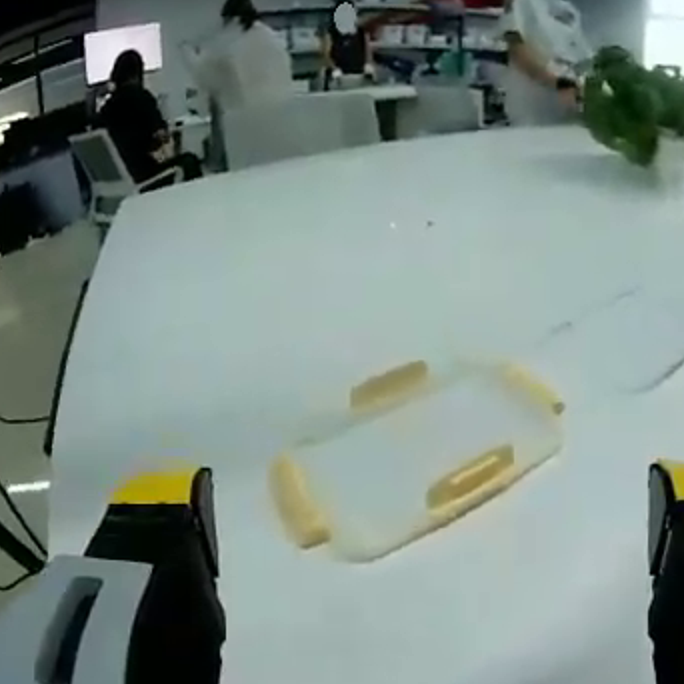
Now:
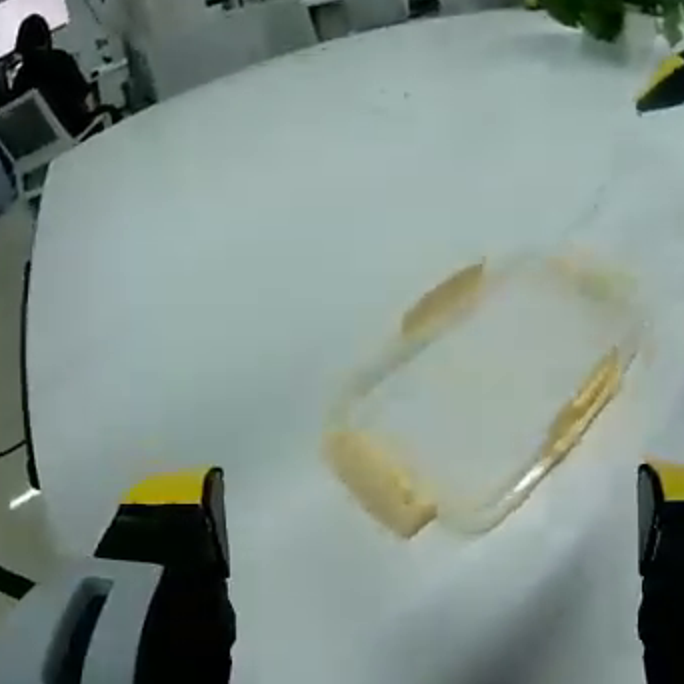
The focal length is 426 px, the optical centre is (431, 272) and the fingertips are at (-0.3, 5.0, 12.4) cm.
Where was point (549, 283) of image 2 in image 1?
[495, 387]
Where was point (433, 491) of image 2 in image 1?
[332, 522]
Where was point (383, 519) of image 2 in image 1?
[292, 531]
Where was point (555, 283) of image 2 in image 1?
[500, 387]
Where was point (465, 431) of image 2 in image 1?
[375, 485]
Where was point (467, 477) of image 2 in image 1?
[361, 517]
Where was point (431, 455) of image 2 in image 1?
[340, 497]
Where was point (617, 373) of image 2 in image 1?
[511, 467]
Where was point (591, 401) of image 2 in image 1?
[474, 484]
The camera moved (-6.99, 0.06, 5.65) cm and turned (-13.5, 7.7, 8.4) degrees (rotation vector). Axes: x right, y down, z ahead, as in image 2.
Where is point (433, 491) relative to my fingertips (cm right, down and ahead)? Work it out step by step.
In image 1: (332, 522)
Lens distortion: too large to triangulate
Depth ~ 18.0 cm
Right of the camera ~ 0.1 cm
Down from the camera ~ 10.2 cm
From the fingertips = (right, down, depth) - fingertips = (0.1, 10.2, 18.0) - (-0.3, 5.0, 12.4) = (0.4, 5.2, 5.6) cm
Between the fingers? no
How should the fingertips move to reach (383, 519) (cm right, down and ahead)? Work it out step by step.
In image 1: (292, 531)
Lens distortion: too large to triangulate
Depth ~ 17.1 cm
Right of the camera ~ -2.2 cm
Down from the camera ~ 11.3 cm
From the fingertips = (right, down, depth) - fingertips = (-2.2, 11.3, 17.1) - (-0.3, 5.0, 12.4) = (-1.9, 6.3, 4.7) cm
Between the fingers? no
